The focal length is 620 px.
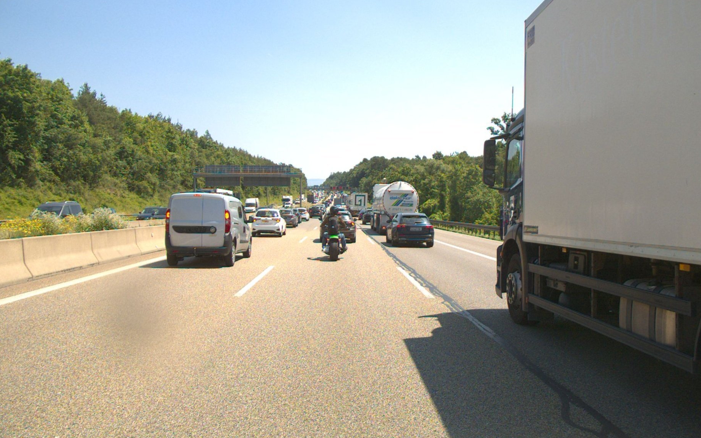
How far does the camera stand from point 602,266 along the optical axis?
6079 mm

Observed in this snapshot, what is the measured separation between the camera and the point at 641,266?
6110mm

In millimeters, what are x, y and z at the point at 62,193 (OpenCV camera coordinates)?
(-36334, -3118, 78302)

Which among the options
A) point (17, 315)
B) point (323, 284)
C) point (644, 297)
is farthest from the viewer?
point (323, 284)

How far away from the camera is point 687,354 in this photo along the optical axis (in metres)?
4.41

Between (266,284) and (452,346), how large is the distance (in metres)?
6.35

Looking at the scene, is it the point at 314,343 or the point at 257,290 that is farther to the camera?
the point at 257,290

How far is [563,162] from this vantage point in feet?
22.2

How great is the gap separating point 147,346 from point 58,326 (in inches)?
75.5

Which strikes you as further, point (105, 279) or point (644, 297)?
point (105, 279)

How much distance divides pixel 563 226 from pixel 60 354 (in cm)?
554

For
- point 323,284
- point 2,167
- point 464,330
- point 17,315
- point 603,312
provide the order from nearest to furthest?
1. point 603,312
2. point 464,330
3. point 17,315
4. point 323,284
5. point 2,167

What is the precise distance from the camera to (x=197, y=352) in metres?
6.63

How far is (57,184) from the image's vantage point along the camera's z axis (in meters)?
78.1

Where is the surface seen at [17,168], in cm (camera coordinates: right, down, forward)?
(-3528, -511, 6572)

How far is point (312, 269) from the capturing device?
16087 mm

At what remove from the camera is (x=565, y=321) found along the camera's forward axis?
7.83 m

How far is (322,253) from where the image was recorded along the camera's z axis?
2184 centimetres

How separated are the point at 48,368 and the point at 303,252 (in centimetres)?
1678

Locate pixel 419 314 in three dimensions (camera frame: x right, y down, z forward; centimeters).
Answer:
(104, 136, 924)

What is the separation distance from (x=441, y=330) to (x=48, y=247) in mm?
9808

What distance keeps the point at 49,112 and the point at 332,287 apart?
256 feet

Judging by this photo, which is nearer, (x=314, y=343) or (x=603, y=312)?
(x=603, y=312)
